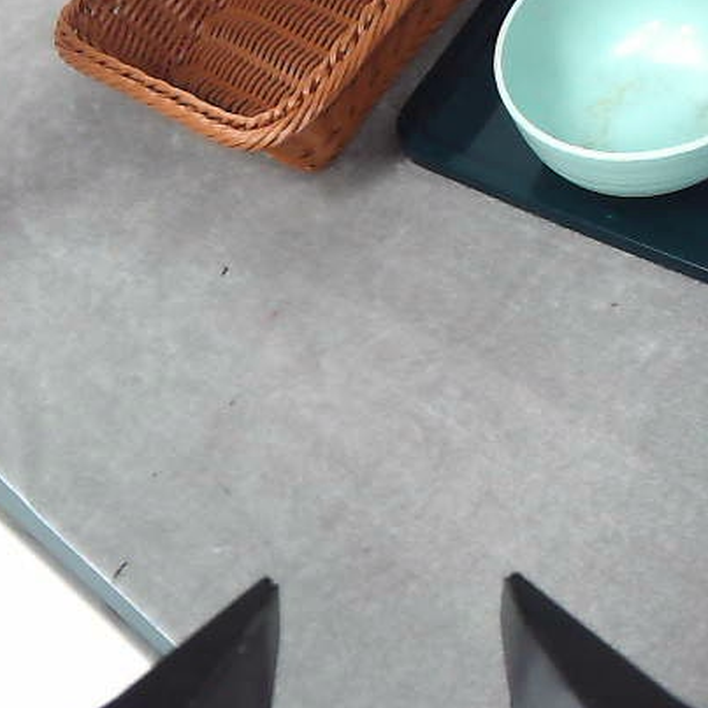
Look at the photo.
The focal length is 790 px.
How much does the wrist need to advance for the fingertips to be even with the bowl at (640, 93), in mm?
290 millimetres.
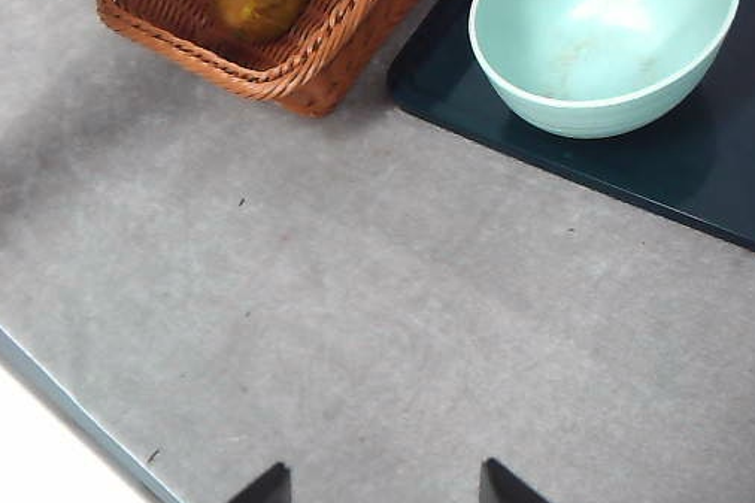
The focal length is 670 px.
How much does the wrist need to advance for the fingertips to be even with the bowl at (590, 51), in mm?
291 millimetres.
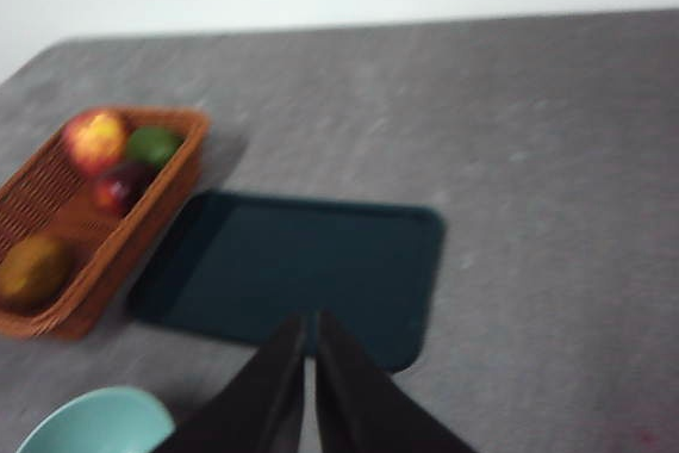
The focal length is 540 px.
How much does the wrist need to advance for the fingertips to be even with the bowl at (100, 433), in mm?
195 millimetres.
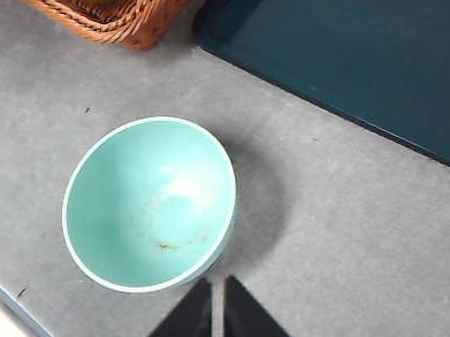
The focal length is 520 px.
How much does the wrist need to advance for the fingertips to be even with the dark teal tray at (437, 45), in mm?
283 millimetres.
